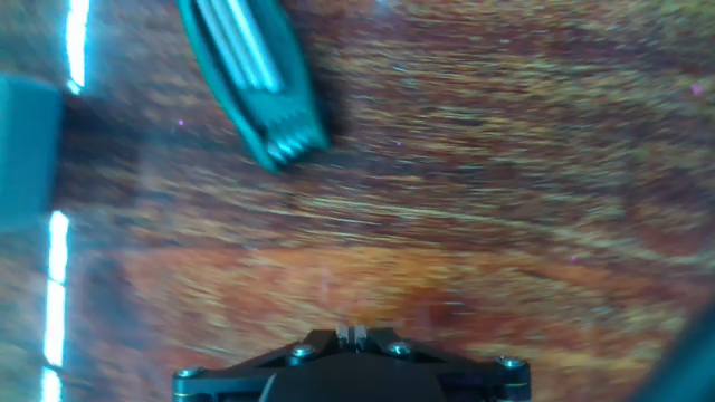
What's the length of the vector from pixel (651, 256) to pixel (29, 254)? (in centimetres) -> 32.9
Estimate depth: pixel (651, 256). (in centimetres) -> 26.0
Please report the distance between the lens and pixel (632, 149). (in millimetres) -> 256
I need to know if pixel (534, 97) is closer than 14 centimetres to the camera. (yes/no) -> no
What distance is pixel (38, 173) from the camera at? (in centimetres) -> 25.9
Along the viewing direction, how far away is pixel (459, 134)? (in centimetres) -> 25.9
